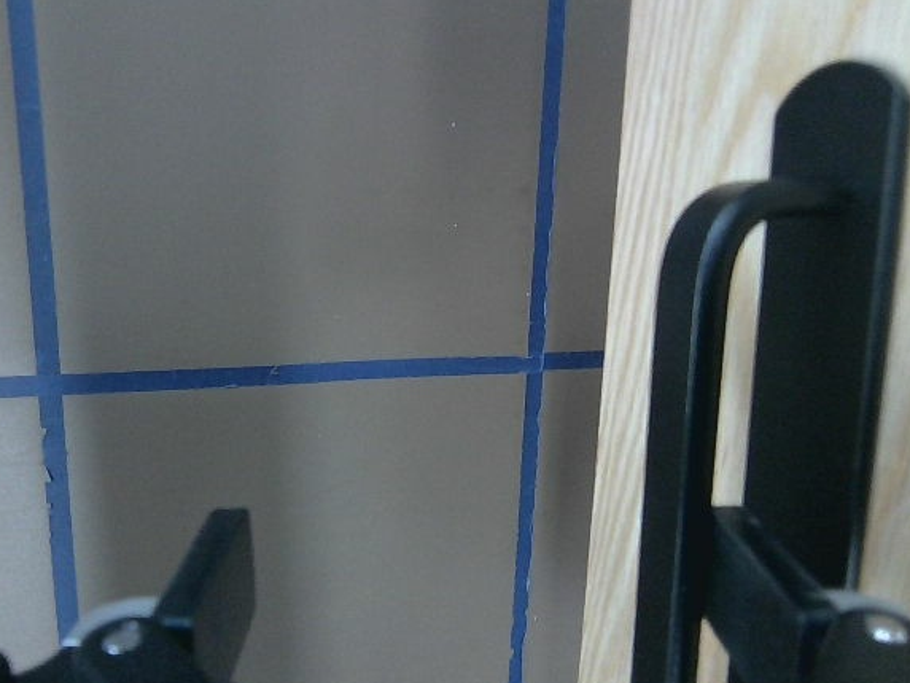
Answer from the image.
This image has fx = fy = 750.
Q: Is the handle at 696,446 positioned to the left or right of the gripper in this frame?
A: right
